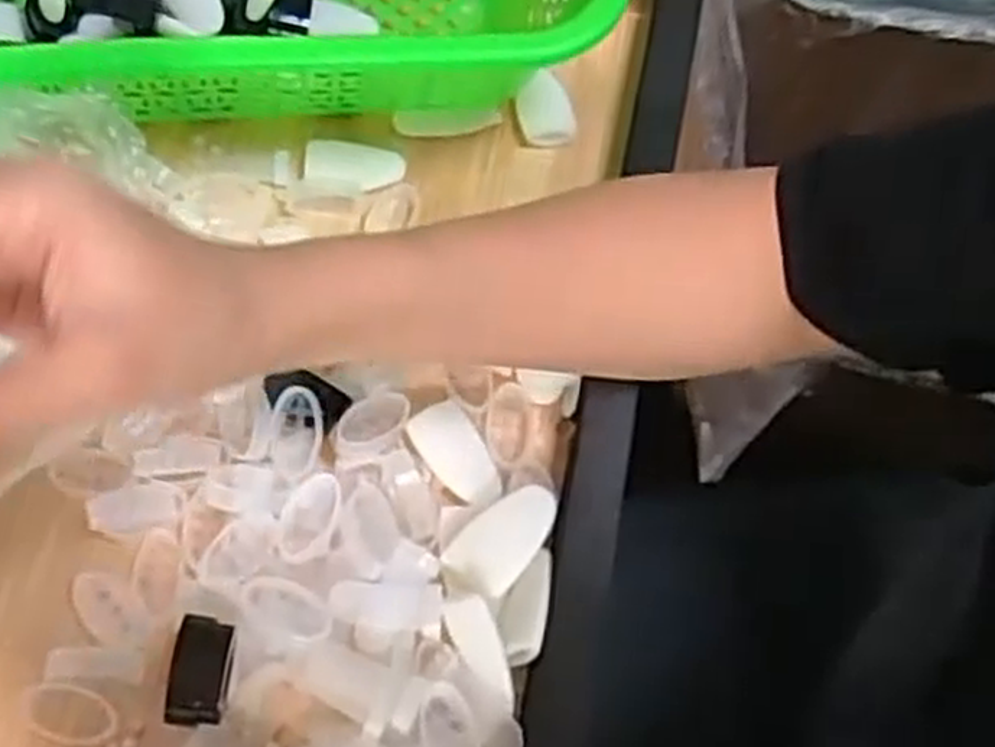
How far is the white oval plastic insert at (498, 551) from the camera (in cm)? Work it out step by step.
Opposite edges: (543, 486), (460, 590)
Real span ~ 4.7 cm
Apparent span = sqrt((543 - 460)**2 + (590 - 486)**2) = 133 px
Focal length ~ 1120 px
Depth = focal length * real span / apparent span = 1120 * 4.7 / 133 = 39.6 cm
